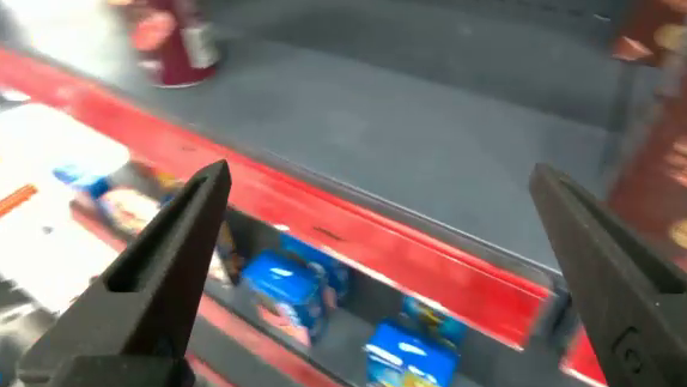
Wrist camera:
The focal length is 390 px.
The camera sees the spot at (309, 336) at a depth of 0.575 m.
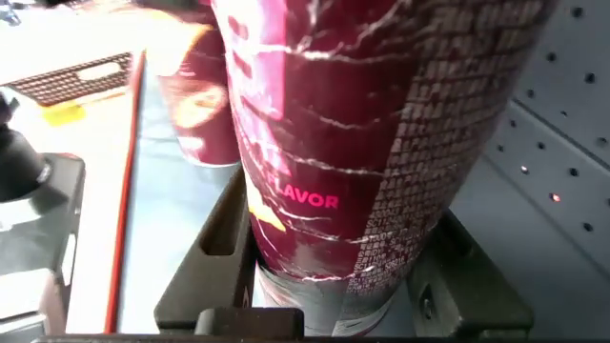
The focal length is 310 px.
The camera sees the spot at (249, 257) at a depth of 0.086 m.
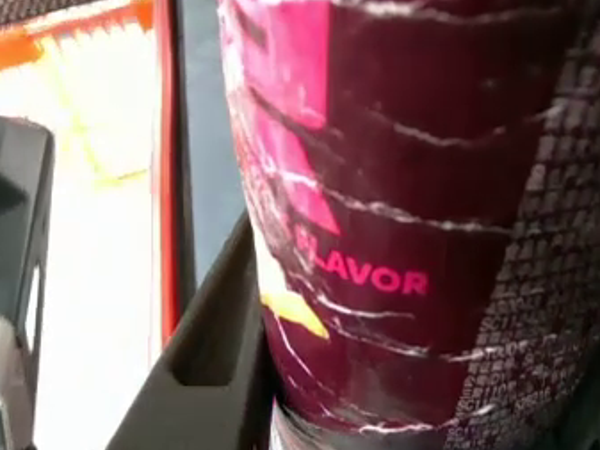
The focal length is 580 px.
The camera sees the spot at (0, 214) at a depth of 0.456 m.
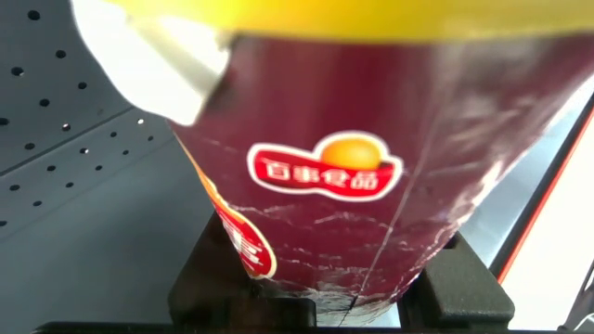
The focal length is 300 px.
The camera sees the spot at (87, 58) at a depth of 0.188 m.
